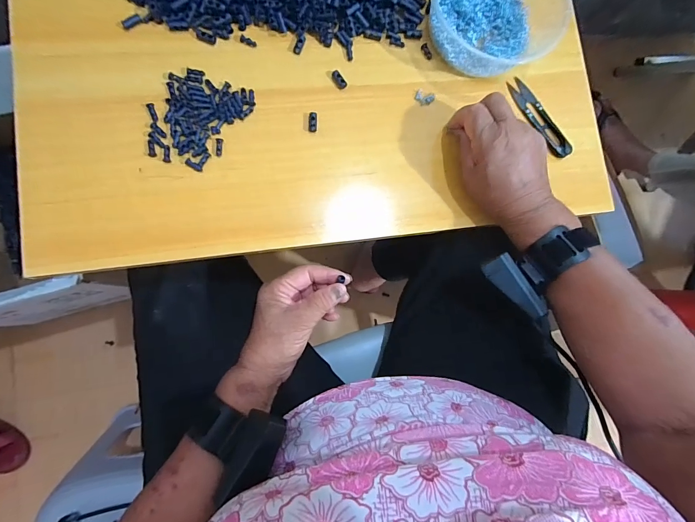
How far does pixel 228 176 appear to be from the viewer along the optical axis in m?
0.351

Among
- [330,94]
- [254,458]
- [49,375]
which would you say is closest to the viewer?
[254,458]

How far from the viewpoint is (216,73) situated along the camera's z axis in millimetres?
356

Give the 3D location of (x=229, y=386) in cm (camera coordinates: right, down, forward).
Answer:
(-10.4, 11.0, 31.4)

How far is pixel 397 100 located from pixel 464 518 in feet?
1.198

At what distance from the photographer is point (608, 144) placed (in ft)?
3.284

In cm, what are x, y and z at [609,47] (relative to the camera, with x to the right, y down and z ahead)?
(74.2, -60.5, 101.3)

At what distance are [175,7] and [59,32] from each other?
0.359ft

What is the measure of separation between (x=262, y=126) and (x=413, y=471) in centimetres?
32.3

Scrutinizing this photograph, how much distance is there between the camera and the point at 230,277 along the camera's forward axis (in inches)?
17.42

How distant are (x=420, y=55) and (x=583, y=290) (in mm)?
293

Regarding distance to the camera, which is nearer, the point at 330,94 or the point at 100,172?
the point at 100,172

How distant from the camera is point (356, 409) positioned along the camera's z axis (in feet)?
1.011

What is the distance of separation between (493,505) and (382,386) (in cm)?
15.1

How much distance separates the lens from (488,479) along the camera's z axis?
0.206m

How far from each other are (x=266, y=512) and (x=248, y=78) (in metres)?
0.367

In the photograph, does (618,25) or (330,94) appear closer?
(330,94)

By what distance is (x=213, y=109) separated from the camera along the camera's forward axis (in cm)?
35.1

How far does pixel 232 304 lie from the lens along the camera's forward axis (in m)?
0.439

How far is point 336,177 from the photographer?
0.371 metres

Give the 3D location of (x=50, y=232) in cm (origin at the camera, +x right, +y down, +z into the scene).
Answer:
(-26.8, -2.6, 32.1)

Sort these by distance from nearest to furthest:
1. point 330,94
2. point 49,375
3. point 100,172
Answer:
1. point 100,172
2. point 330,94
3. point 49,375

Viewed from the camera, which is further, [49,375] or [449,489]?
[49,375]
